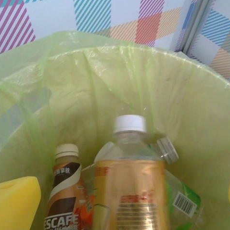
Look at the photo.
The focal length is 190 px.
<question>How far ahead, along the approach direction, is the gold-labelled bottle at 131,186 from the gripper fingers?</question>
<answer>About 0.042 m.</answer>
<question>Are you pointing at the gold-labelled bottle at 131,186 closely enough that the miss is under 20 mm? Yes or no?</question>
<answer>no</answer>
